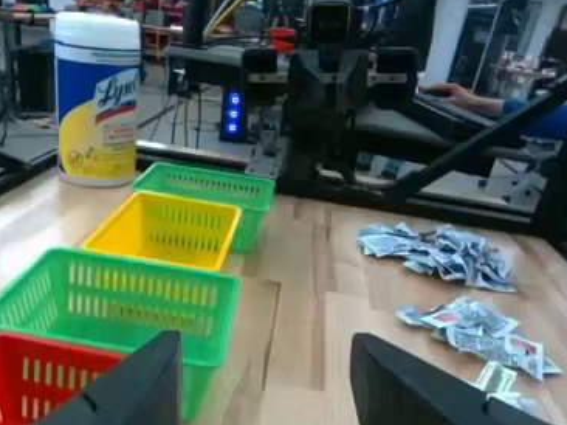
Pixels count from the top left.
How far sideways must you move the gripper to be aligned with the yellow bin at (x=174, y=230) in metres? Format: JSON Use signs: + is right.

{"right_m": -0.061}

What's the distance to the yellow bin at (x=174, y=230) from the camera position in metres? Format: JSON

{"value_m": 0.498}

